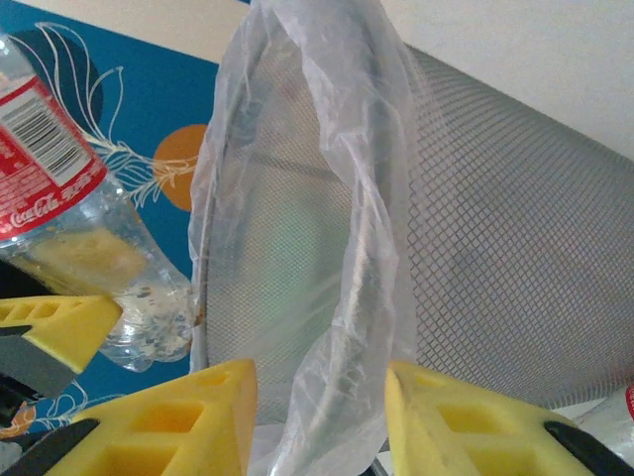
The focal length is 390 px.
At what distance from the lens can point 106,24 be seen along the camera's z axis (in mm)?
597

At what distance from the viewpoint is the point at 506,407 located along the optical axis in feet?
0.224

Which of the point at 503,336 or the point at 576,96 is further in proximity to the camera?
the point at 576,96

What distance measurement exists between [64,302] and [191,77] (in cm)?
57.1

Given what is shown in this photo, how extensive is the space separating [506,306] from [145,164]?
2.111ft

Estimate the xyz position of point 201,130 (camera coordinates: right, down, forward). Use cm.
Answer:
(-20.3, -19.2, 69.4)

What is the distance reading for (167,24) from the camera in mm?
627

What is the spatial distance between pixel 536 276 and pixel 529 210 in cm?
3.4

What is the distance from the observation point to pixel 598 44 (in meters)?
0.331

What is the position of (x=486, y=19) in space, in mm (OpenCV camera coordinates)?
(199, -254, 447)

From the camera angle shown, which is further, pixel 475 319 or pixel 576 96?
pixel 576 96

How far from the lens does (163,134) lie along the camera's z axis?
2.207 feet

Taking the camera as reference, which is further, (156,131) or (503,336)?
(156,131)

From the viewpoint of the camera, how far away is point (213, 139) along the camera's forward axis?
0.305 metres

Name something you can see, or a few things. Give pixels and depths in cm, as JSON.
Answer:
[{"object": "bin", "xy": [495, 228], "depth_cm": 18.6}]

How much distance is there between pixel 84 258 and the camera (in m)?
0.178

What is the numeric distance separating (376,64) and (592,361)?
0.741 feet

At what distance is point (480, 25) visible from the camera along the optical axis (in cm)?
45.6
